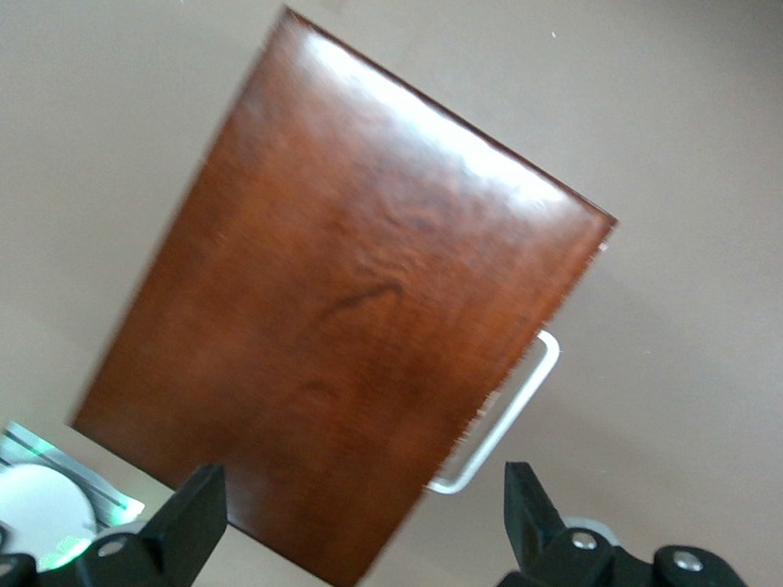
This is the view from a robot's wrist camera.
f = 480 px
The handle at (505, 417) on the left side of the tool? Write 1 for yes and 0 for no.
0
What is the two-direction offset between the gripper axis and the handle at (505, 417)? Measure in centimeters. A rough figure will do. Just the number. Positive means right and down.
(14, 11)
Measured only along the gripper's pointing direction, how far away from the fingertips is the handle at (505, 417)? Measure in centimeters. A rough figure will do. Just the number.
37
